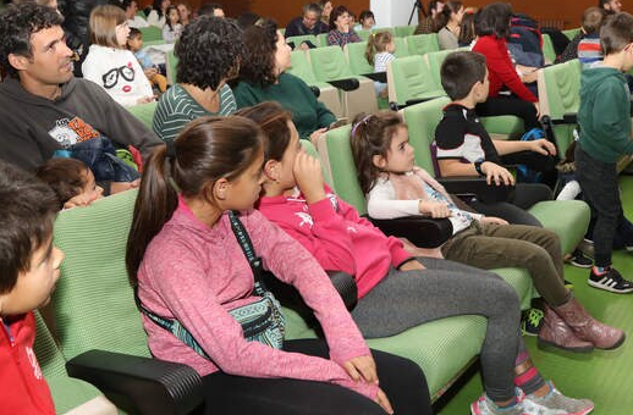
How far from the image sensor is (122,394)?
5.07 ft

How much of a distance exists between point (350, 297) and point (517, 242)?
0.82m

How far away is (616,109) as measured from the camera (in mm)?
3337

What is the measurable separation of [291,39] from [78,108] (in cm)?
603

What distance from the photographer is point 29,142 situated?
95.7 inches

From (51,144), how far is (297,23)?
7.70m

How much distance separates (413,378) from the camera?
1.78m

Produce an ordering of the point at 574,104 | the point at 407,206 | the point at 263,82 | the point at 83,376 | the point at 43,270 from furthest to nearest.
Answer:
the point at 574,104 > the point at 263,82 > the point at 407,206 > the point at 83,376 > the point at 43,270

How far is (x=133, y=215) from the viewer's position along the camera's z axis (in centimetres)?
177

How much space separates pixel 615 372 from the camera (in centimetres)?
269

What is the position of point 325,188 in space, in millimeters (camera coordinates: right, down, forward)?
(30, -61, 2409)

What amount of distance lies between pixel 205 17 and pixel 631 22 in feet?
6.43

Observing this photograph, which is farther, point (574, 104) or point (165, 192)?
point (574, 104)

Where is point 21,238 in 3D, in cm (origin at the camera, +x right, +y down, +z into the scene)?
(-45, 5, 113)

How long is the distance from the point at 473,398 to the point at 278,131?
1179 millimetres

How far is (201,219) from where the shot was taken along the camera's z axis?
1.78 meters

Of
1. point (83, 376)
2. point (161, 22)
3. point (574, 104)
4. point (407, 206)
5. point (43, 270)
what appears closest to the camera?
point (43, 270)

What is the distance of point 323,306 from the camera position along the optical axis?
6.14 ft

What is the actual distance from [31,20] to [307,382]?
1.53m

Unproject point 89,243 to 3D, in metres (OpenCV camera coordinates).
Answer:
(-0.54, 0.09, 1.75)

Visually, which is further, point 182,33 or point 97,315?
point 182,33

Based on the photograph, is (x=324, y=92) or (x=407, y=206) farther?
(x=324, y=92)

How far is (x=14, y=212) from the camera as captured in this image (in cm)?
113
